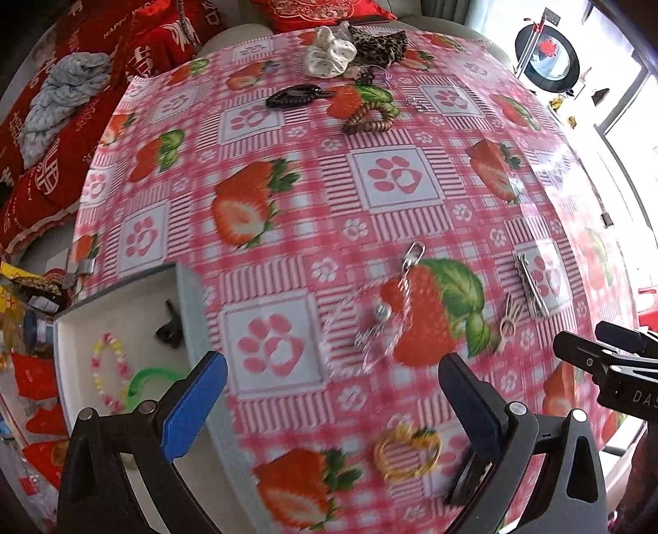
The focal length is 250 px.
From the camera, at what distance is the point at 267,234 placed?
194mm

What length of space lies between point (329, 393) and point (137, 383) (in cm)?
16.2

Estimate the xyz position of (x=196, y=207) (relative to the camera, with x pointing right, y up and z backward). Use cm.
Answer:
(-12.5, 6.8, -20.4)

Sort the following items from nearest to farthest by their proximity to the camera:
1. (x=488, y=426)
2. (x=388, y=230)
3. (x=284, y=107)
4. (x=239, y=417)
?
(x=488, y=426) → (x=239, y=417) → (x=388, y=230) → (x=284, y=107)

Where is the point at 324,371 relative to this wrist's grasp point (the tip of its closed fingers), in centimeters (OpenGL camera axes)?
(-0.5, -2.8, -3.6)

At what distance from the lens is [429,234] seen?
0.191m

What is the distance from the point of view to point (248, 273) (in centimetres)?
18.6

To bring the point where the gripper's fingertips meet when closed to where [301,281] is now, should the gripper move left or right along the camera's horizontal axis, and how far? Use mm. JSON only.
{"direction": "left", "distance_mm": 21}

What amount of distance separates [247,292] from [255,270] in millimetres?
17

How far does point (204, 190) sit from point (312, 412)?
8.37 inches

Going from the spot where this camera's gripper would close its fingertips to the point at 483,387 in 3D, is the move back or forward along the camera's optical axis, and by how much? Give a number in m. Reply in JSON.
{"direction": "back", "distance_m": 0.057}

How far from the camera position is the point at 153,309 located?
6.85 inches

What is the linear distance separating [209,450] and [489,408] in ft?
0.616

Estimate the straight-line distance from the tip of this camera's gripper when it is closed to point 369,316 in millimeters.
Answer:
54

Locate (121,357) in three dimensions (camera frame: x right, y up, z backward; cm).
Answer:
(-18.9, -6.9, -16.1)

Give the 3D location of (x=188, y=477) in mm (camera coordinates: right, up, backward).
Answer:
(-118, -163, -137)

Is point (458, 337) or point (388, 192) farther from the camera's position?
point (388, 192)

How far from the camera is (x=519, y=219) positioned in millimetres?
193

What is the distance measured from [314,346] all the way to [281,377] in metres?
0.032

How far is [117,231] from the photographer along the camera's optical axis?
0.206 metres

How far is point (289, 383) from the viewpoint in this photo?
0.540ft

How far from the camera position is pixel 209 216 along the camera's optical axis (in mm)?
201

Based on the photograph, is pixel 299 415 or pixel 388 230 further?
pixel 388 230

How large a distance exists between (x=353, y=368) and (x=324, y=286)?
0.201 ft

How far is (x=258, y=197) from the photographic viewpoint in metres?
0.203

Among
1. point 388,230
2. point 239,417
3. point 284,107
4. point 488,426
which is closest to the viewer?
point 488,426
